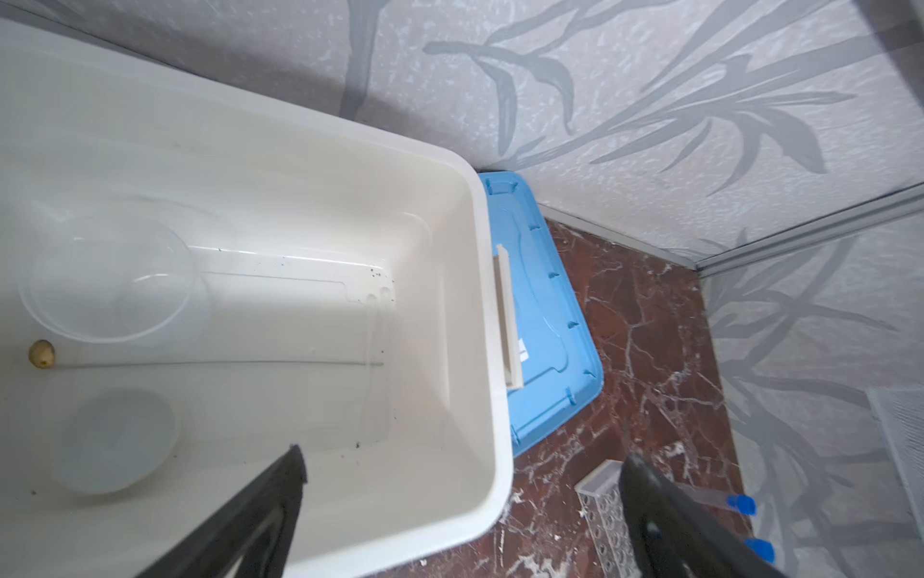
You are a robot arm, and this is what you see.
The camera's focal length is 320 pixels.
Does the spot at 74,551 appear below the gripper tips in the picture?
Yes.
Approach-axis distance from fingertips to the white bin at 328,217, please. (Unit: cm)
21.3 centimetres.
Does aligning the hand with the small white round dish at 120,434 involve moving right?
No.
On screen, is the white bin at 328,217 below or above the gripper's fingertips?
Above.
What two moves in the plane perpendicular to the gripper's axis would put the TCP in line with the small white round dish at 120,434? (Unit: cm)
Left by 24.1 centimetres and down by 10.4 centimetres.
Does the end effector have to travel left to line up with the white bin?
Yes.
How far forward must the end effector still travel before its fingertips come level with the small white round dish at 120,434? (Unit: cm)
10.5 centimetres.
